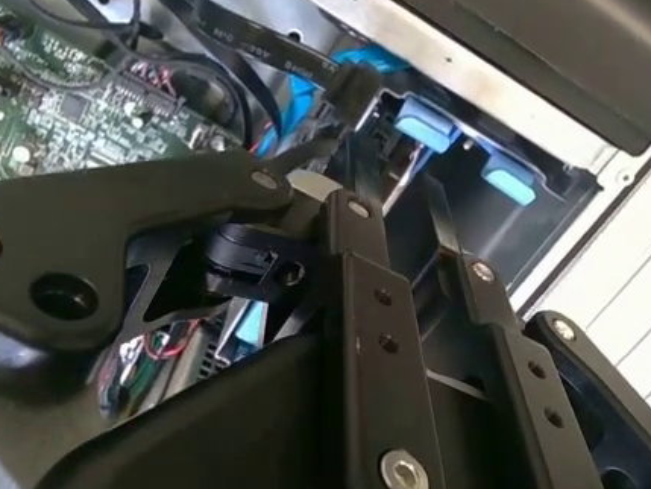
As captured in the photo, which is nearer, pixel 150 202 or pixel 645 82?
pixel 150 202

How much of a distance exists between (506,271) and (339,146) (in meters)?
0.074

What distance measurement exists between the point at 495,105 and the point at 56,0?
0.242 m

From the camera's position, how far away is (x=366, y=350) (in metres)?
0.083

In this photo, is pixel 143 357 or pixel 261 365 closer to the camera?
pixel 261 365

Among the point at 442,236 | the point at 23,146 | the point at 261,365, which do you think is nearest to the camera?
the point at 261,365

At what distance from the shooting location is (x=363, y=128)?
17.3 centimetres

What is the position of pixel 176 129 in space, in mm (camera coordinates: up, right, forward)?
(60, -77, 314)

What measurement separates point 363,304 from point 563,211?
0.110 meters

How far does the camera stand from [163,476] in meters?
0.064

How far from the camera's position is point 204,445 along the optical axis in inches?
2.70

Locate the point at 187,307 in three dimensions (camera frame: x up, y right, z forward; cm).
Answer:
(-1.2, -2.5, 11.4)

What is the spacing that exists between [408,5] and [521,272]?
3.58 inches

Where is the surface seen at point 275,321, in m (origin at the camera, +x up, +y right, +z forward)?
(-0.015, -0.010, 0.120)

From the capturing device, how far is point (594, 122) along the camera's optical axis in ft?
0.505

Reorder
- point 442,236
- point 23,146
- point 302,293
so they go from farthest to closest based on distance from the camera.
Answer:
1. point 23,146
2. point 442,236
3. point 302,293

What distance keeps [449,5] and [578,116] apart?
0.046 m

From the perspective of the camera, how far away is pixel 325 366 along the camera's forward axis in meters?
0.086

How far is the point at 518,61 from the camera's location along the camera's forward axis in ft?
0.484

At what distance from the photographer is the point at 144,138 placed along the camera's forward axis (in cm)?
31.7

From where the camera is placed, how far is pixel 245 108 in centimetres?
31.0

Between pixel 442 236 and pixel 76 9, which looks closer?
pixel 442 236

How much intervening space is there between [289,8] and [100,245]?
0.154m
